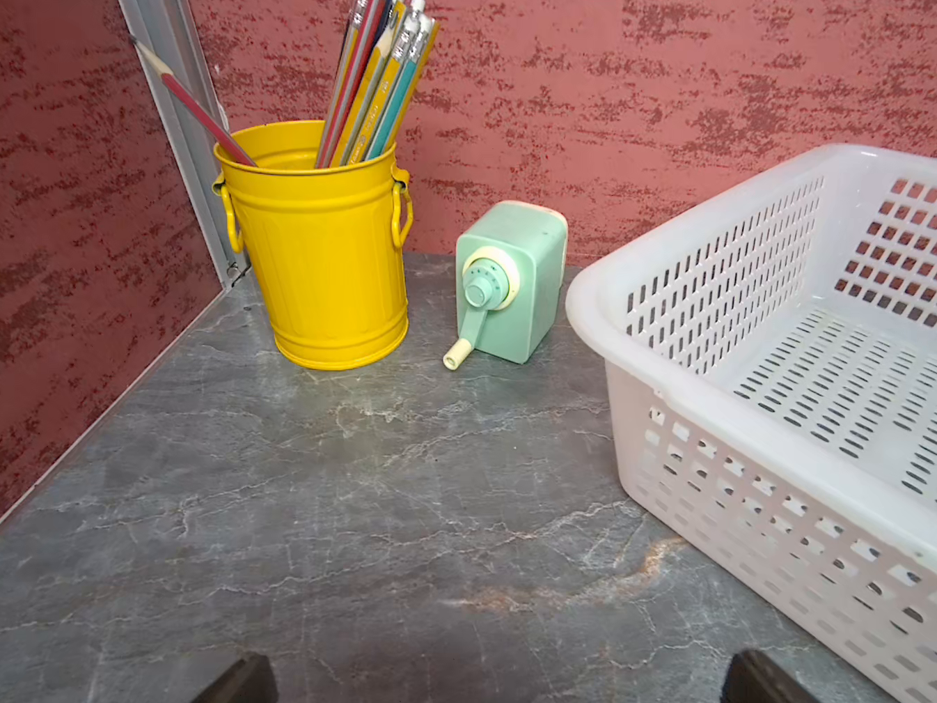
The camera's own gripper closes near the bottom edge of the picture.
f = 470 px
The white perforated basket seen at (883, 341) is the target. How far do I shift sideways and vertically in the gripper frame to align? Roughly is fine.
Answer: right by 11 in; down by 1 in
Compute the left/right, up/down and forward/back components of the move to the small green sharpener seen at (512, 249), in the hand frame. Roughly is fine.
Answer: right by 0 in; up by 2 in; forward by 9 in
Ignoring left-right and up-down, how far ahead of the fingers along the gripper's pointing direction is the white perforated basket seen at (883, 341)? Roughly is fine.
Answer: 11 in
